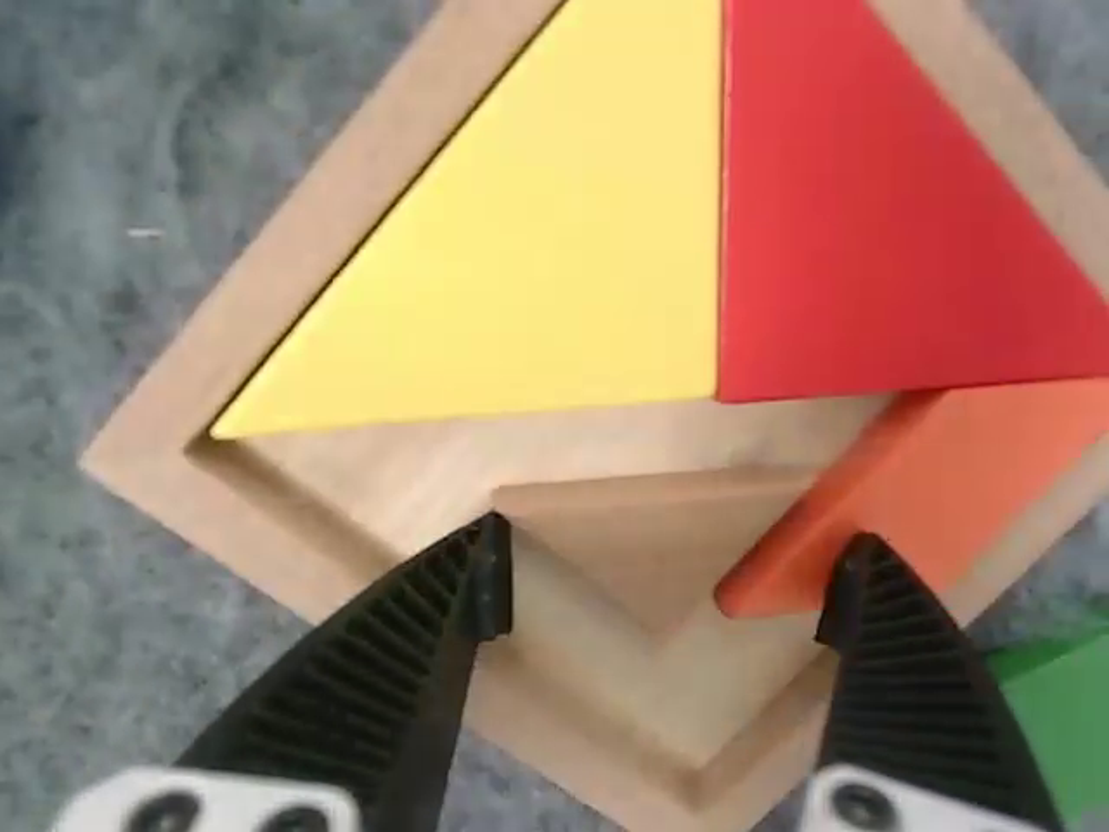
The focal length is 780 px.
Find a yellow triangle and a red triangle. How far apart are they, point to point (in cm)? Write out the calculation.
Yellow triangle: at (541, 273), depth ≈ 10.6 cm
Red triangle: at (891, 264), depth ≈ 11.2 cm
Difference in the image plane ≈ 5.0 cm
Depth difference = 11.2 - 10.6 = 0.6 cm
Straight-line distance = √(difference in the image plane² + depth difference²) = √(5.0² + 0.6²) = 5.0 cm
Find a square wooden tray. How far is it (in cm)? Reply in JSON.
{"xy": [676, 720], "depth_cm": 13.6}
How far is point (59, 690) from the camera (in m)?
0.121
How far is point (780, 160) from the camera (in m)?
0.106
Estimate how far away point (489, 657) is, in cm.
12.6
